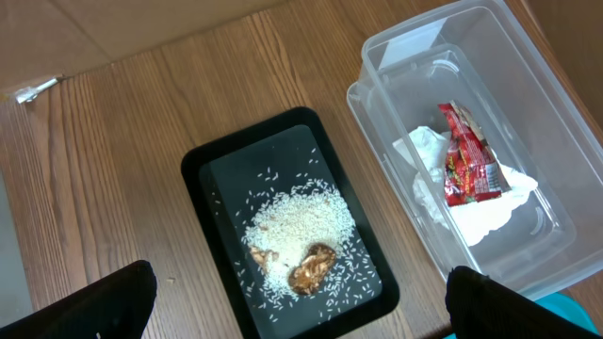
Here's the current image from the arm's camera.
Operator: Can the hand, opened 1.7 centimeters, get around the brown food scrap at pixel (306, 277)? Answer yes or no.
Robot: no
Operator: How far from the camera would you say the brown food scrap at pixel (306, 277) is in centimetres? Number only.
Robot: 38.0
Operator: Along its longest axis, how long is the brown food scrap at pixel (306, 277) in centimetres? Number only.
Robot: 6.8
Operator: How far away from the viewer does the red wrapper at pixel (474, 180) sit in centimetres? Number only.
Robot: 35.9
